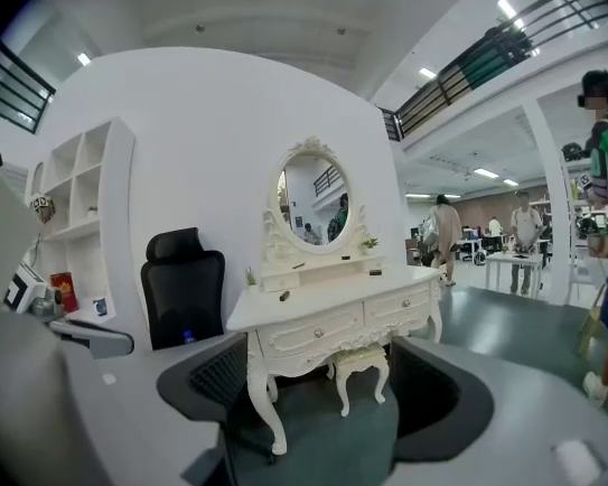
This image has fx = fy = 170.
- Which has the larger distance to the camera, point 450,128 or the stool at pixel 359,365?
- Point 450,128 is farther.
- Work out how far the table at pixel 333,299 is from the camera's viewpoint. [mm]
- 583 mm, roughly.
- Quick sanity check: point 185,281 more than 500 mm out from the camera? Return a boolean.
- True
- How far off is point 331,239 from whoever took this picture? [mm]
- I'd estimate 1034 mm.
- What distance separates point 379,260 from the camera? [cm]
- The depth is 92.6 cm.
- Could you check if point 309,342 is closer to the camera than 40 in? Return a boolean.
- True
